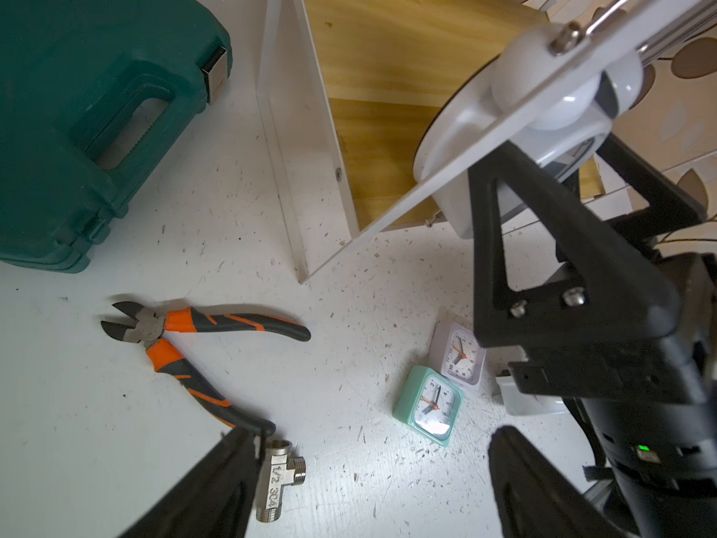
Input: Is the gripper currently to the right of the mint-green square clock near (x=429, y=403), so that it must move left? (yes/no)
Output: no
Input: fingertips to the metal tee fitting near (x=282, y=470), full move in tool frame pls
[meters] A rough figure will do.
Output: 0.08 m to the left, then 0.16 m down, then 0.09 m forward
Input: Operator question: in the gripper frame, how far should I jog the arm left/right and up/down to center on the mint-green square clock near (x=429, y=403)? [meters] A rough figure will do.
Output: 0.06 m to the right, then 0.17 m down
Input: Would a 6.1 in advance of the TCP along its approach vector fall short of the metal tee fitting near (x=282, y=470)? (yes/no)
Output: no
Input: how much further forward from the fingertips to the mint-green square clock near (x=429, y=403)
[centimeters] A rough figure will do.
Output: 16 cm
